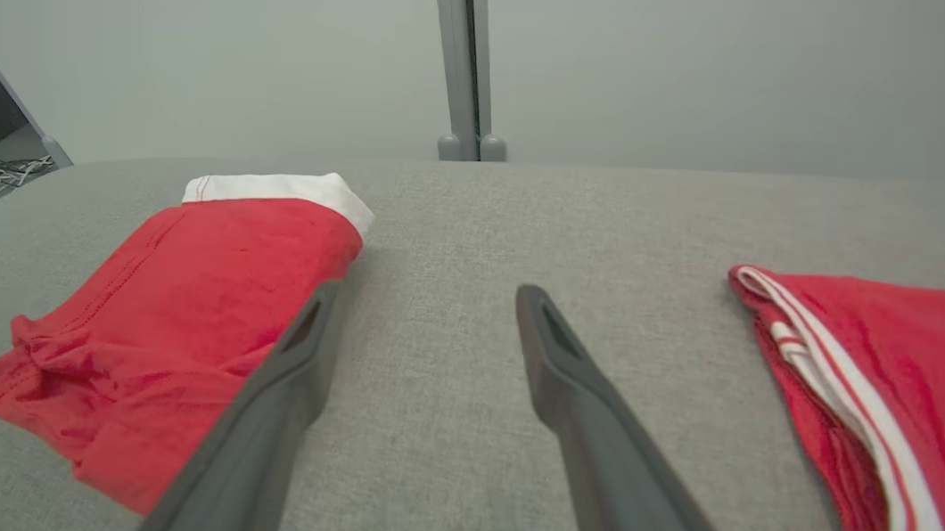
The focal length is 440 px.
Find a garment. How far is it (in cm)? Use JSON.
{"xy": [119, 377], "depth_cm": 16.9}
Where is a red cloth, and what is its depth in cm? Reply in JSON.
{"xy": [887, 353], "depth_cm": 17.4}
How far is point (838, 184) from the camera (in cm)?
31.1
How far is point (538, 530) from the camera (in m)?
0.159
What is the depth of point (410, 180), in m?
0.373
